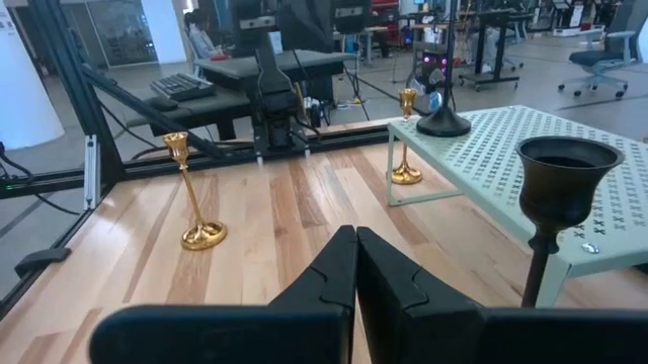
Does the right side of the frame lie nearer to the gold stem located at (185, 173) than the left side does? No.
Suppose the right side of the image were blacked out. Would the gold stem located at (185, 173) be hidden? No.
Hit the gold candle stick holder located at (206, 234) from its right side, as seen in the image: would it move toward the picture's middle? No.
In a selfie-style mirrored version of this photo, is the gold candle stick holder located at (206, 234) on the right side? Yes.
